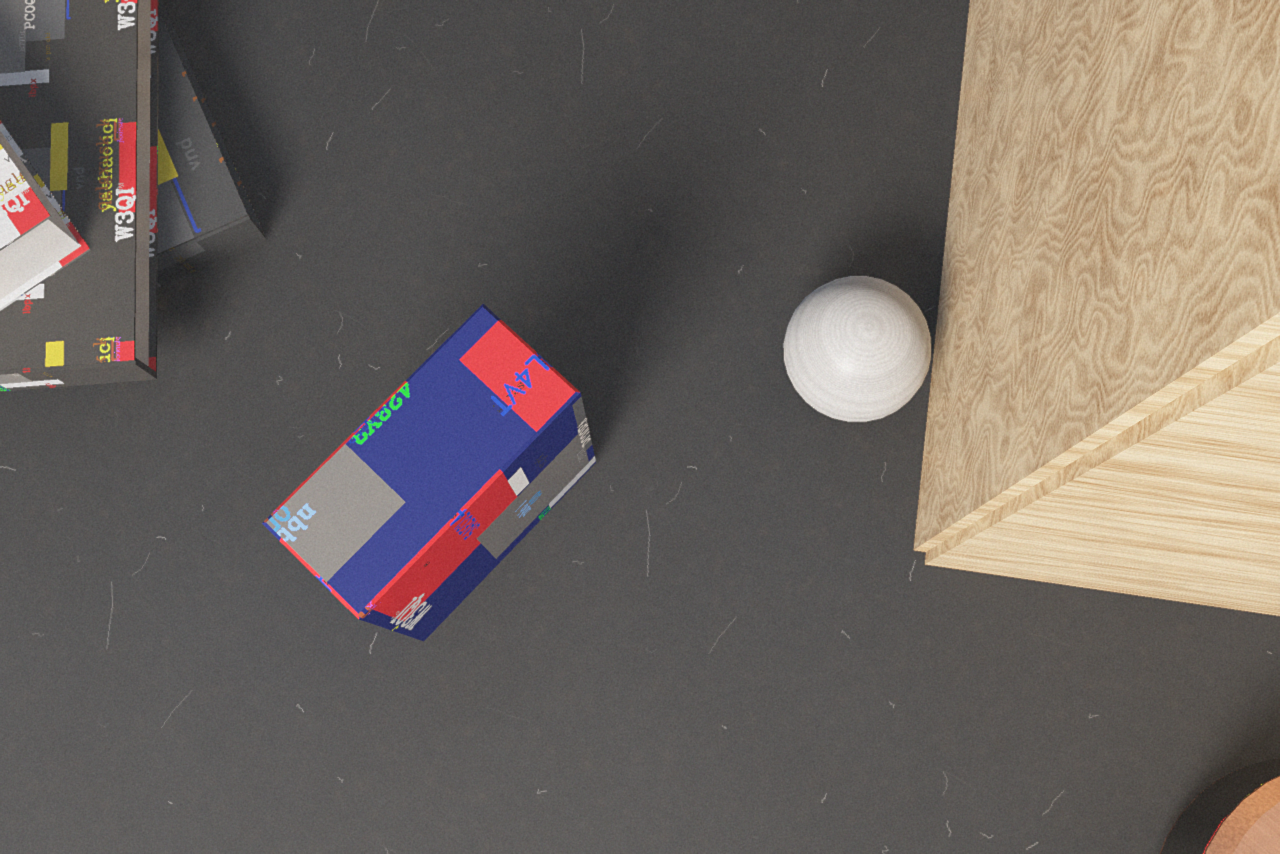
Looking through the camera, point [952, 321] is about 356 millimeters away.
The actual distance between the box at pixel [440, 480] and point [1092, 301] is close to 140 millimeters.
The distance from the camera to the box at pixel [440, 480] comes out to 287 millimeters.
The scene depth at the ball at pixel [857, 348] is 338 millimeters.
Point [336, 471] appears at a camera distance of 287 millimeters.
The distance from the camera to point [236, 143] comes out to 394 millimeters.
Point [21, 333] is at a depth of 346 millimeters.
